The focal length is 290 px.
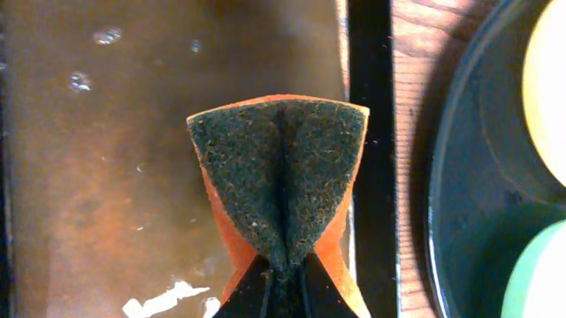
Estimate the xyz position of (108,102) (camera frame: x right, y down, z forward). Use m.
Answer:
(-0.087, -0.029, 0.141)

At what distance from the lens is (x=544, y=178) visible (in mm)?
205

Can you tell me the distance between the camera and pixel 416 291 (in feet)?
0.61

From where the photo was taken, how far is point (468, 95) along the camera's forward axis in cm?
18.6

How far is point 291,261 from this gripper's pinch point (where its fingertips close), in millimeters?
16

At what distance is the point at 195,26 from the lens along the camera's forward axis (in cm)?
14.9

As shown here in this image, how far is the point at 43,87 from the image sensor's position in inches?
5.26

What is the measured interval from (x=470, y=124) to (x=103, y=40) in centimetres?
22.0

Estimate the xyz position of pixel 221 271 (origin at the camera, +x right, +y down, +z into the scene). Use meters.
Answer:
(-0.035, 0.061, 0.156)

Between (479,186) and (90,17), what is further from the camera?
(479,186)

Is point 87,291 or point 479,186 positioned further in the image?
point 479,186

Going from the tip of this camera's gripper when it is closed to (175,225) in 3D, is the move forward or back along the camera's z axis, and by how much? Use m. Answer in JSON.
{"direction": "forward", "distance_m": 0.055}

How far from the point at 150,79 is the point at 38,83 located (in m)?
0.05

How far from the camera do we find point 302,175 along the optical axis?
0.09 m

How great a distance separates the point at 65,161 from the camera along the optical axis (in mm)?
137

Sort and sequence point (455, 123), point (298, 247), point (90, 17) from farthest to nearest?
1. point (455, 123)
2. point (90, 17)
3. point (298, 247)

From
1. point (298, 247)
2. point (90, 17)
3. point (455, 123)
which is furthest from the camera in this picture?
point (455, 123)

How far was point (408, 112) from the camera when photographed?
0.18 metres

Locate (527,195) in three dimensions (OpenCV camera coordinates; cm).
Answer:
(17.3, 2.5, 20.2)

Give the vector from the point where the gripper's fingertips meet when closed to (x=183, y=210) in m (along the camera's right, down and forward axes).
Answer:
(-0.052, -0.007, 0.056)

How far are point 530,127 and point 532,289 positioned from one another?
4.28 inches

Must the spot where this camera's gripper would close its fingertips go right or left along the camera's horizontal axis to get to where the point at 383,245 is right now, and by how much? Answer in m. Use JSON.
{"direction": "right", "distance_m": 0.051}

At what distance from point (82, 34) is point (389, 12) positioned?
0.15 metres

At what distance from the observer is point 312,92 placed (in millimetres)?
164

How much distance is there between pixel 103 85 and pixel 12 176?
58 mm

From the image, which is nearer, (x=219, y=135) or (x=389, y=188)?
(x=219, y=135)

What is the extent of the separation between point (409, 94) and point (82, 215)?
0.20 metres
